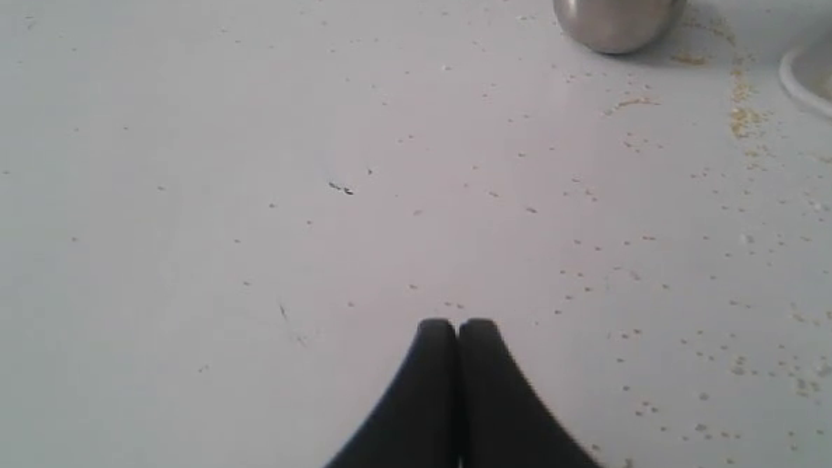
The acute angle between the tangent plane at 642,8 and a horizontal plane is 87°.
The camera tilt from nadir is 41°.
